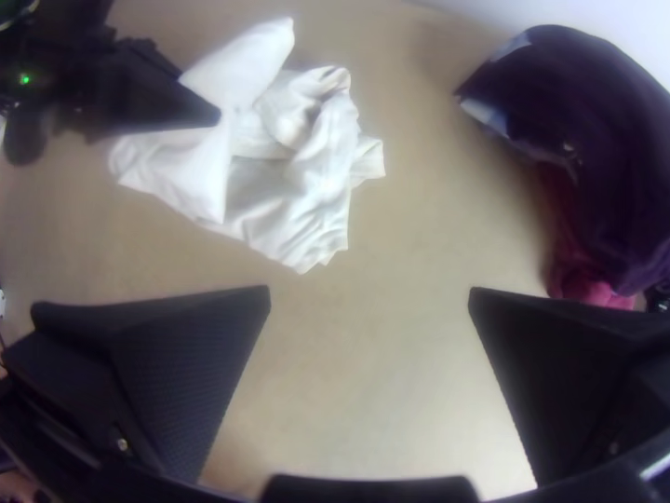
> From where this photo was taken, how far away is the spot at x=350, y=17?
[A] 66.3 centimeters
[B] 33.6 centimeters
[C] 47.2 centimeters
[B]
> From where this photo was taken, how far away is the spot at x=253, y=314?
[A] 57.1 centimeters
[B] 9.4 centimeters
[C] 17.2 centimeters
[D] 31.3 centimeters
[B]
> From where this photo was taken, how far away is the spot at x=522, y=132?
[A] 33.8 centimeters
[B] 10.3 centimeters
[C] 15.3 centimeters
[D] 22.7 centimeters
[D]
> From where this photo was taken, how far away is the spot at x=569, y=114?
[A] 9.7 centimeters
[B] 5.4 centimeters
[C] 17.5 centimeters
[C]
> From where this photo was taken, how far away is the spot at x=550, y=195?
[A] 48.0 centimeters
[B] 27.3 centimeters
[B]
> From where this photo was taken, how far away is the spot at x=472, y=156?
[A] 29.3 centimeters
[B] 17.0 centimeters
[A]
